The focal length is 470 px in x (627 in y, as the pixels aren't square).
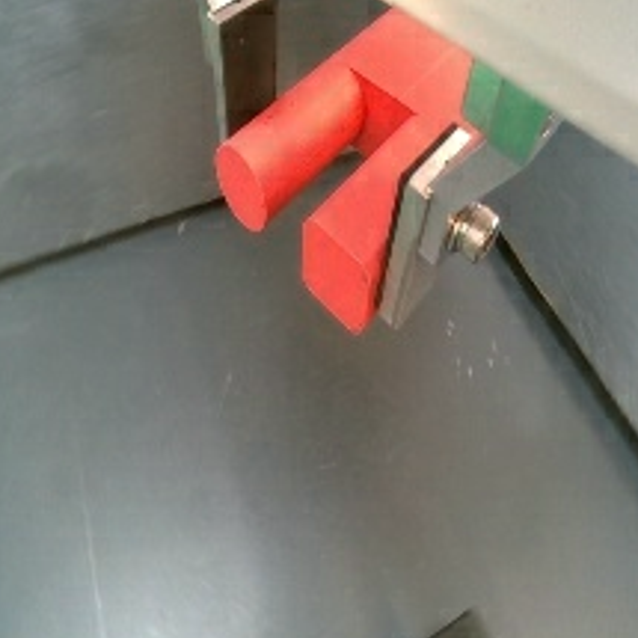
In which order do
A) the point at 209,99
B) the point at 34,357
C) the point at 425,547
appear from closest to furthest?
the point at 425,547 → the point at 34,357 → the point at 209,99

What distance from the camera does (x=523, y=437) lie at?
238 mm

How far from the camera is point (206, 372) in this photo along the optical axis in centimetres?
23.8

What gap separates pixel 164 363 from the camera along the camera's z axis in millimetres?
238

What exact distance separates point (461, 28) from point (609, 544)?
216 millimetres

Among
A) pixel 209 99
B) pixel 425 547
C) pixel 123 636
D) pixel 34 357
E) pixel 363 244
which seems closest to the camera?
pixel 363 244

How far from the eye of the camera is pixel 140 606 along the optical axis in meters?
0.189

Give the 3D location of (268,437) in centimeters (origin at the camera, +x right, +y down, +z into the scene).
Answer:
(-2.5, 4.3, 22.6)

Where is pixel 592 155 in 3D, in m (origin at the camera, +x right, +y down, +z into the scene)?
(0.149, -0.067, 0.260)

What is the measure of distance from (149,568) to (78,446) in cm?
5.8

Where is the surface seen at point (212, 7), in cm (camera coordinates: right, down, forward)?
(-3.2, -7.1, 13.7)

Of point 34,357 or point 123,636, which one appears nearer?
point 123,636

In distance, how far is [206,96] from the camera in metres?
0.266

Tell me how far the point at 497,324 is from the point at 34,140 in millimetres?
266

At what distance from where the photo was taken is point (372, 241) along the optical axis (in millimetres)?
132

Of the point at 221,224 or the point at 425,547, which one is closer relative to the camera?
the point at 425,547

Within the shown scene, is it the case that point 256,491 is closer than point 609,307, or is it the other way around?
point 256,491

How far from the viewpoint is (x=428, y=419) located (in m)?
0.237

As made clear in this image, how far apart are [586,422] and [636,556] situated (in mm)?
48

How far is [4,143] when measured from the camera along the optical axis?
234 millimetres

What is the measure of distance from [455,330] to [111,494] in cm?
18.7

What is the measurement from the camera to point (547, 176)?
0.272m

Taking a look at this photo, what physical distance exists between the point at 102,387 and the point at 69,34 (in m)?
0.143
